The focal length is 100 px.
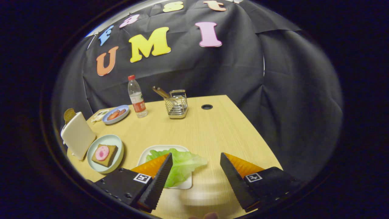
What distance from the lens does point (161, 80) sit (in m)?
0.676

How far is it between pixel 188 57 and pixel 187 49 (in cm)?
7.8

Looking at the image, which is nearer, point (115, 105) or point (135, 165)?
point (135, 165)

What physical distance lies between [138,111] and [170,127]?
0.205 meters

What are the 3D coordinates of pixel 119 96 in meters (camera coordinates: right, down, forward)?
(-0.718, -0.156, 0.679)

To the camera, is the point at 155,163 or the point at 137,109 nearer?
the point at 155,163

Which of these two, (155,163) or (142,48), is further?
(142,48)

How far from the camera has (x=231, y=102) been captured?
508mm

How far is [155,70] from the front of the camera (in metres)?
0.635

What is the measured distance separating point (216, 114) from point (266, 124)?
0.573 m

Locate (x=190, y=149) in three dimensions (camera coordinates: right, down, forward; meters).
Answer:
(-0.019, 0.127, 0.262)

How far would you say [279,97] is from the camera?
0.489 m

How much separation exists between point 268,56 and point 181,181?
890mm

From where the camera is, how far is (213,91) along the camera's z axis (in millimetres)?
755

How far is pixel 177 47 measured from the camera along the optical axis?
556 mm

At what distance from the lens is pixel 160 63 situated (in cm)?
61.5

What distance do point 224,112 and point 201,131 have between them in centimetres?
16.1

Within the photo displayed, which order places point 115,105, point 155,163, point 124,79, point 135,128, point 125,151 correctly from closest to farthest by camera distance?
point 155,163 < point 125,151 < point 135,128 < point 124,79 < point 115,105

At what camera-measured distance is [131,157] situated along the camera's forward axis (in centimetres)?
21.7

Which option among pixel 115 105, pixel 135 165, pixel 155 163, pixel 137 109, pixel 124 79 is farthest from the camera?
pixel 115 105

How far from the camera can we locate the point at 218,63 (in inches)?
25.36

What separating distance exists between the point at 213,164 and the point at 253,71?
786mm

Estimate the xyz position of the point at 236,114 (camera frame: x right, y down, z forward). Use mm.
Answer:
(168, 17, 398)
